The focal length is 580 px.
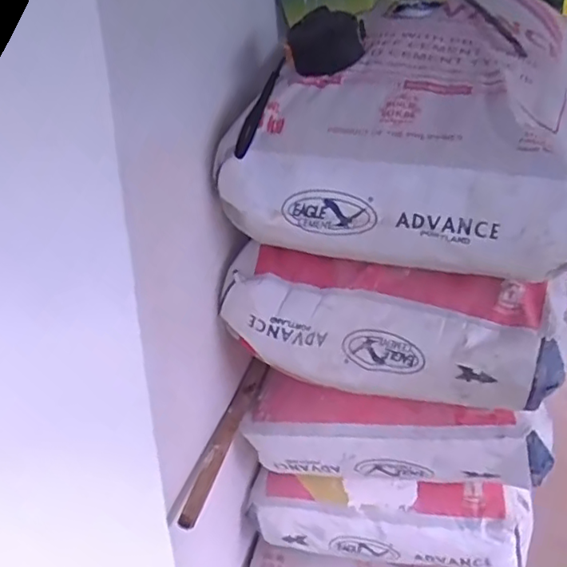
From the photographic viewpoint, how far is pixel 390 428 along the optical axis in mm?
684

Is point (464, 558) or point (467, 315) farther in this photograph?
point (464, 558)

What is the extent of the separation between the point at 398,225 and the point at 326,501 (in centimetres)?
43.1

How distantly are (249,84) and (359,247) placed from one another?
0.209 metres

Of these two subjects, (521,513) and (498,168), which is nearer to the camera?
(498,168)

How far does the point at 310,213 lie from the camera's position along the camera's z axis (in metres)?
0.572

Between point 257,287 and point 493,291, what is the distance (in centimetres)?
24.6

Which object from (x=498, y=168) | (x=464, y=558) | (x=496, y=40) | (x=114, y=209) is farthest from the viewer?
(x=464, y=558)

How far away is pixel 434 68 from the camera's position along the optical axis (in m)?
0.574

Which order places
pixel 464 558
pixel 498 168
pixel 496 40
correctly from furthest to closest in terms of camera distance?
pixel 464 558 → pixel 496 40 → pixel 498 168

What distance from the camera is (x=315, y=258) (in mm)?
637

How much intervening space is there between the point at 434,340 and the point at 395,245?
4.26 inches

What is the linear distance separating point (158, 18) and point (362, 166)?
0.827ft

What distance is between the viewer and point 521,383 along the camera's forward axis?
0.575 metres

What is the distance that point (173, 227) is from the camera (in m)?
0.647

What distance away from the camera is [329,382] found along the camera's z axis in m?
0.659

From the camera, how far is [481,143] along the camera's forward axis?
0.513m

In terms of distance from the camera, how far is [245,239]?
65.4cm

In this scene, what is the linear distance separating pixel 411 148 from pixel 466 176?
0.056 meters

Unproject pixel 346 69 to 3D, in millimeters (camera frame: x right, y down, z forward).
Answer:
(62, -211, 576)

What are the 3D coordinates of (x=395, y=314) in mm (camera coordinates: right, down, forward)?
(118, 32, 614)

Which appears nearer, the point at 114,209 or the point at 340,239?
the point at 340,239

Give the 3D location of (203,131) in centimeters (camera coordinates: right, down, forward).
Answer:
(-8.6, -16.2, 62.1)
